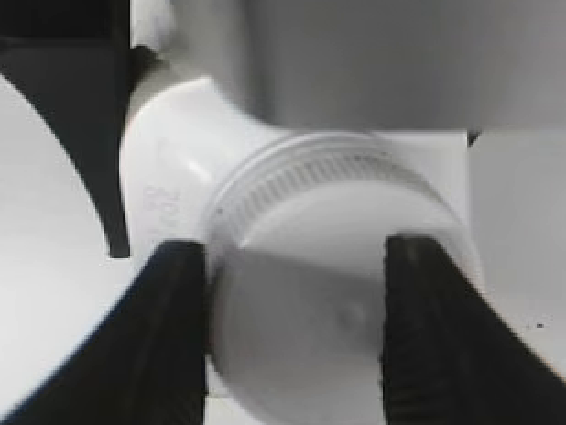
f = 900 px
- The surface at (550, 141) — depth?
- The camera is 253 millimeters from the surface at (550, 141).
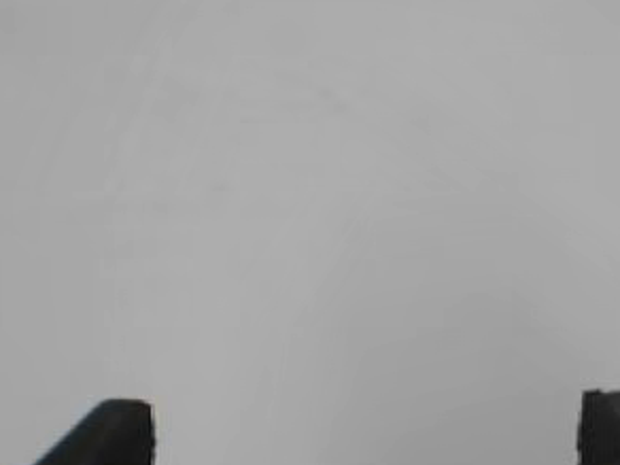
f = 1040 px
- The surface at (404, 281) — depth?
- The camera is 427 millimeters from the surface at (404, 281).
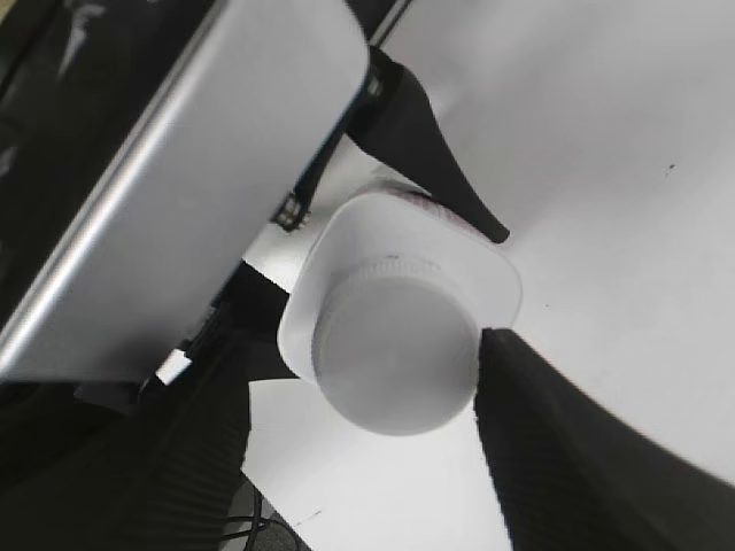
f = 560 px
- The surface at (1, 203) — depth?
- The camera is 73 millimeters from the surface at (1, 203).
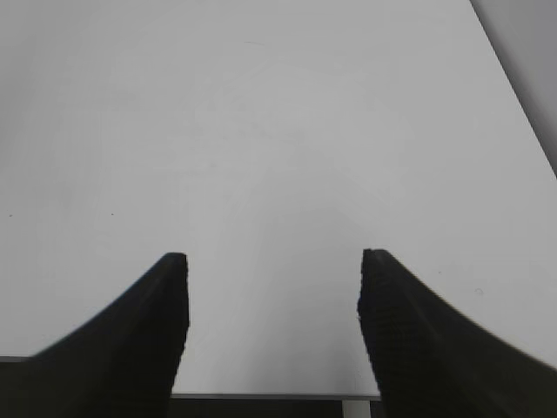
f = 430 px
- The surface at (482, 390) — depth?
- The camera is 61 millimeters from the surface at (482, 390).
